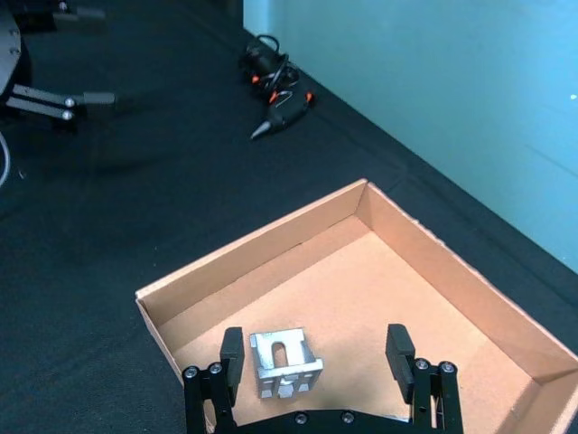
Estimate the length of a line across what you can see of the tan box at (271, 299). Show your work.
Real size ≈ 25.1 cm
Opposite edges: (136, 294), (522, 311)
Apparent size = √((522 - 136)² + (311 - 294)²) = 386 px
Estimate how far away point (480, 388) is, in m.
0.239
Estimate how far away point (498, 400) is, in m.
0.236
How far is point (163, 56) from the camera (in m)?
0.470
